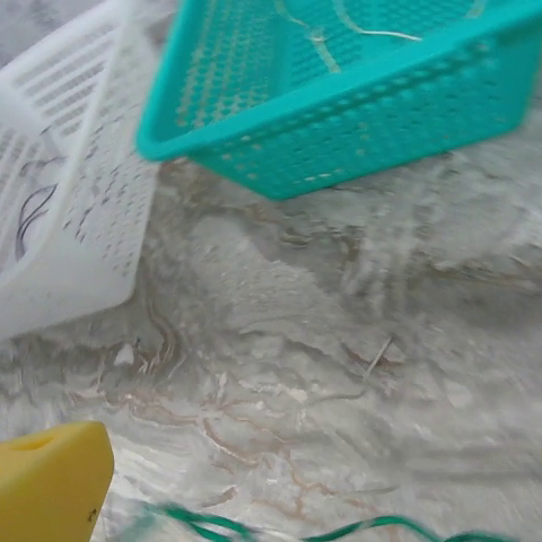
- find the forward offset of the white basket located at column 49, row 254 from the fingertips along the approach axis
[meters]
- 0.184 meters.
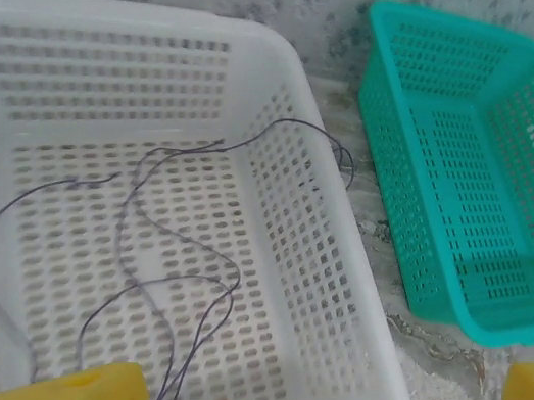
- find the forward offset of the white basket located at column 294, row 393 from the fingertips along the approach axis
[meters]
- 0.171 meters.
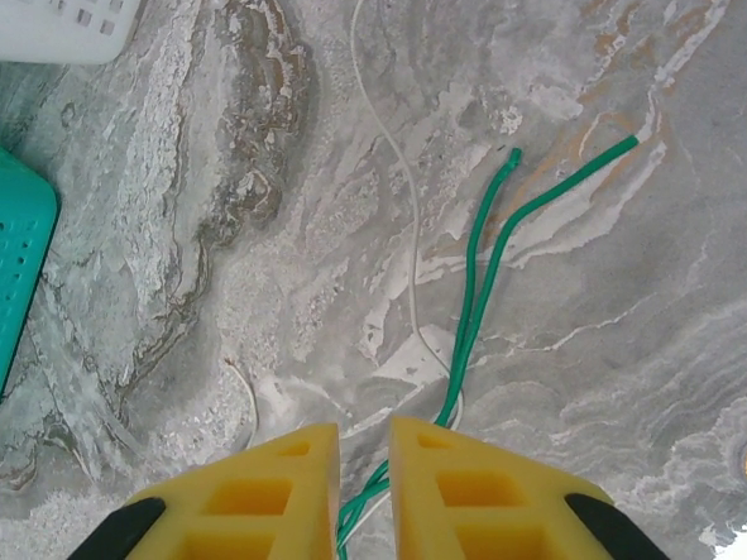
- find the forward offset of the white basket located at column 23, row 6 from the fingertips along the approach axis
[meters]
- 0.137 meters.
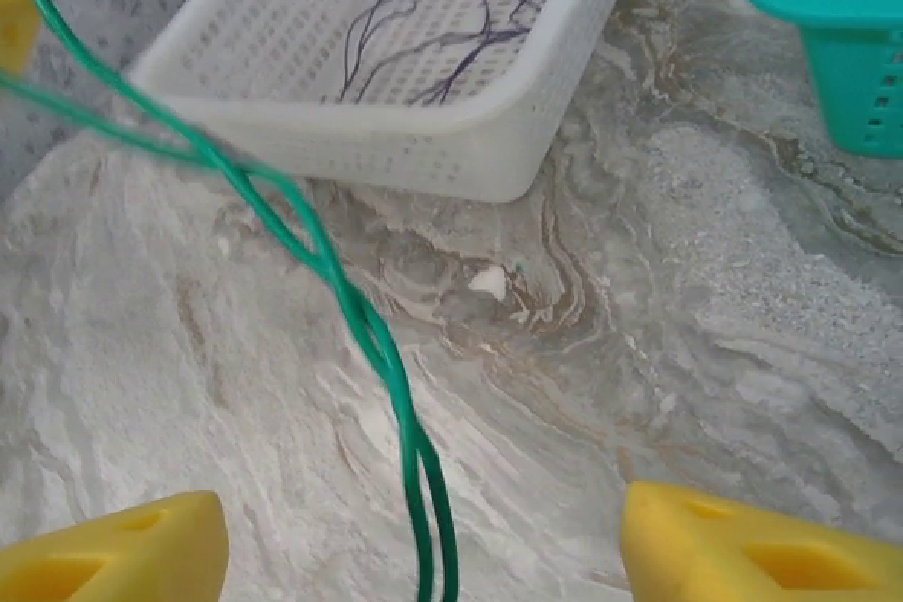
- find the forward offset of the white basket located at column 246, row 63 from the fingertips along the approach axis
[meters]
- 0.357 meters.
